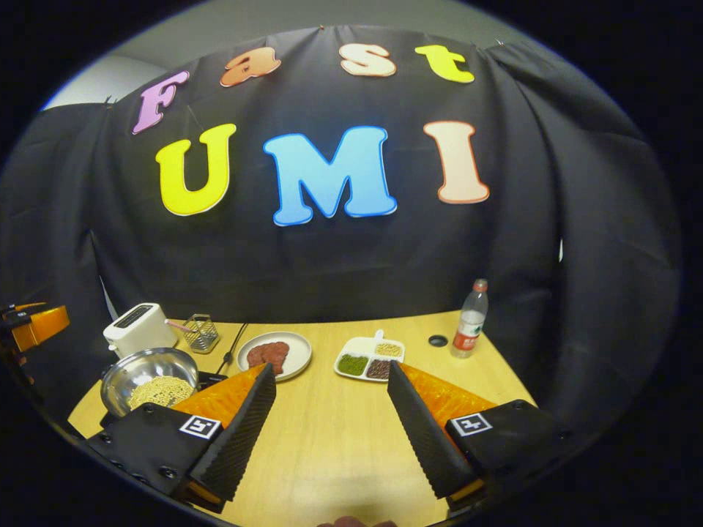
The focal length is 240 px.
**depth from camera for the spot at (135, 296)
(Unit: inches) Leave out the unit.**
24.8

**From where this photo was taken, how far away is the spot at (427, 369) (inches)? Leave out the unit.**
18.8

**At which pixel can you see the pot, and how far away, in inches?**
(145, 375), 12.6 inches

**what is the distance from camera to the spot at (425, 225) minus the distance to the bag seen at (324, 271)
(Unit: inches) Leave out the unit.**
Not in frame.

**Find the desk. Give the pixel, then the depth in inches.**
(337, 439), 12.3 inches

